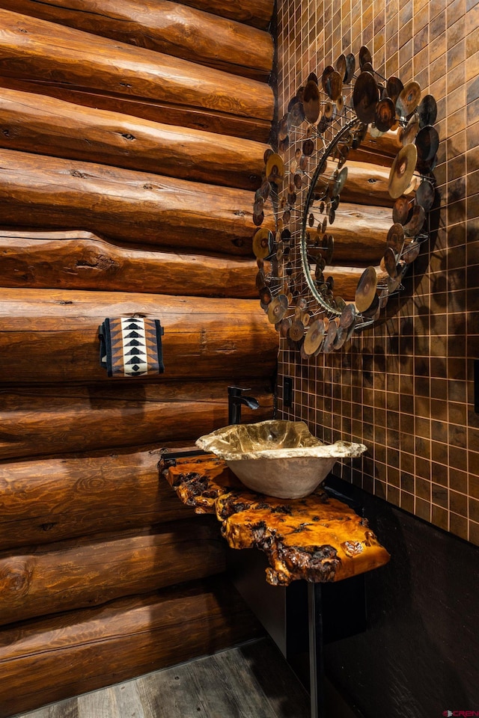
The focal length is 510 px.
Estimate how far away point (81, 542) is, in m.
1.91
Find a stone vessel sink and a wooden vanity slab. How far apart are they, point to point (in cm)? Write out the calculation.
Stone vessel sink: pixel (277, 456), depth: about 133.1 cm
Wooden vanity slab: pixel (278, 523), depth: about 132.6 cm
Gap in the image plane: about 17.3 cm
Depth gap = 133.1 - 132.6 = 0.5 cm
Distance = sqrt(gap in the image plane^2 + depth gap^2) = sqrt(17.3^2 + 0.5^2) = 17.3 cm
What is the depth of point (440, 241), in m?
1.28
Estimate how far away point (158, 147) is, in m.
1.97
